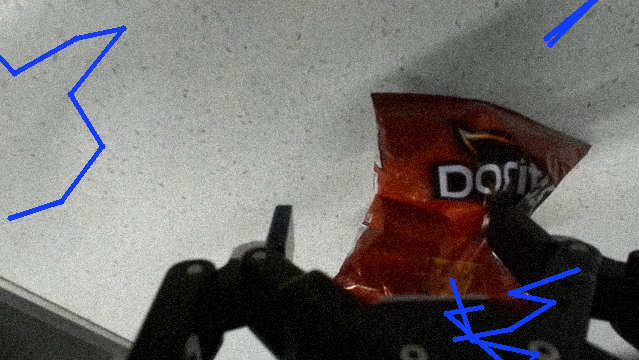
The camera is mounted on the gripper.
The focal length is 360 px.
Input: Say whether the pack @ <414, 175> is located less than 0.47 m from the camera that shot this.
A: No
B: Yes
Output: B
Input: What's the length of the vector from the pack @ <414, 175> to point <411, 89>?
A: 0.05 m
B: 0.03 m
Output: A
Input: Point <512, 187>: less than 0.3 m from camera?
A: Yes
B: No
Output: A
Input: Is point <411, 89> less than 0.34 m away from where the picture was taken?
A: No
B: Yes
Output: B
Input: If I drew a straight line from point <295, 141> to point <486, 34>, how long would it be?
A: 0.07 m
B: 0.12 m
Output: B
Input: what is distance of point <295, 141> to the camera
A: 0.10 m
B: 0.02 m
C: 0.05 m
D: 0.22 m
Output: D
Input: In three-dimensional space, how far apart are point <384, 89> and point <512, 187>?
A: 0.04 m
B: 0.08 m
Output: B
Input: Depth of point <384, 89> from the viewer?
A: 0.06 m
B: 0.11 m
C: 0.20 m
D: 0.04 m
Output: C
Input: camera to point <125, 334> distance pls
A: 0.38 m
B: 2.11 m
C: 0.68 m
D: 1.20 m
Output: A
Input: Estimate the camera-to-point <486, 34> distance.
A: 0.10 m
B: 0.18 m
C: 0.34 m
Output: B
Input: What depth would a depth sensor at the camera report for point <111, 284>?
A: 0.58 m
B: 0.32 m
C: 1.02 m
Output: B
